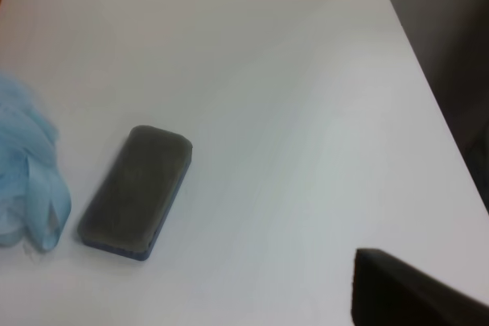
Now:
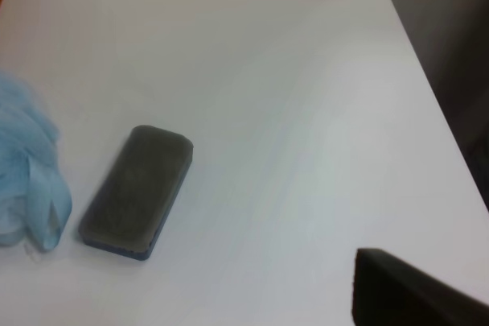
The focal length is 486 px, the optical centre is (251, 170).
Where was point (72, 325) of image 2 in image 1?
out of view
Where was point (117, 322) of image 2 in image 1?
out of view
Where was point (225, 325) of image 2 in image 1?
out of view
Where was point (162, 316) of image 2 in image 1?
out of view
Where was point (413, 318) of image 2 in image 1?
on the gripper
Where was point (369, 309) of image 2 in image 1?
on the gripper
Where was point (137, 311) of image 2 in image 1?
out of view
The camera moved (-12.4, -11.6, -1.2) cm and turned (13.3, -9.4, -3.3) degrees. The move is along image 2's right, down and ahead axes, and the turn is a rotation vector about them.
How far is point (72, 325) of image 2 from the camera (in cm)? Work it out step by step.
Same point in image 1: out of view, so can't triangulate
Estimated depth ≈ 30.1 cm
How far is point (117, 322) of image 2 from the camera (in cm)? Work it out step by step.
Same point in image 1: out of view, so can't triangulate
Estimated depth ≈ 30.4 cm
